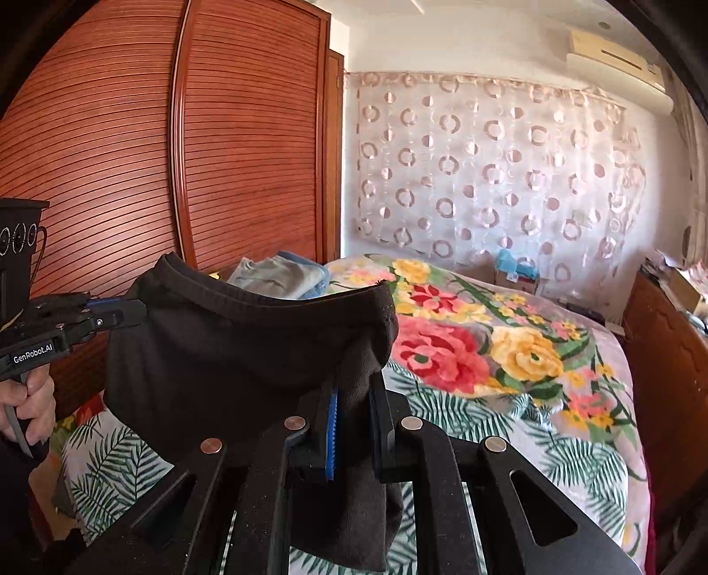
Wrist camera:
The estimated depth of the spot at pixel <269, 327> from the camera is 0.155 m.
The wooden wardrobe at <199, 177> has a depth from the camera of 0.749 m.
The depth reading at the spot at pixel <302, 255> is 1.310 m.
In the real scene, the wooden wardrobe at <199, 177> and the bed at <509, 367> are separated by 1.198 m, point to point.
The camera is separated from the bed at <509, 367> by 0.790 m.
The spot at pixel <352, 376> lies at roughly 0.117 m from the camera.
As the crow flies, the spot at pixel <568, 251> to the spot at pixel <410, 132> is 1.424 m.
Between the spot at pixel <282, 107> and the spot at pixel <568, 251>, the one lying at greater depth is the spot at pixel <568, 251>.
